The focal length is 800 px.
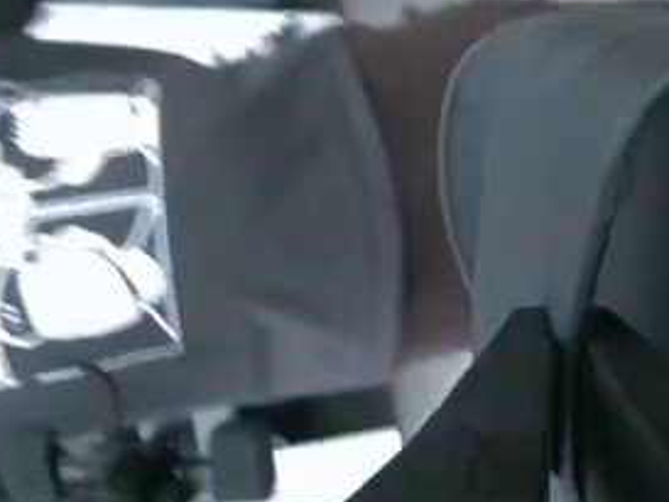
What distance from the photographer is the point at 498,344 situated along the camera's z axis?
92mm

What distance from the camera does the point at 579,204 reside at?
104 millimetres

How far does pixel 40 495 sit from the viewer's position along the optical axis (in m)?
0.50

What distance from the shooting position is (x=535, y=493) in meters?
0.06

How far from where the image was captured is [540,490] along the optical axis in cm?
6.0

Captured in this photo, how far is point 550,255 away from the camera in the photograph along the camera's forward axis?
110 mm

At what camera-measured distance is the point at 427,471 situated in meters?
0.06

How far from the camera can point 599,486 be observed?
0.08 metres
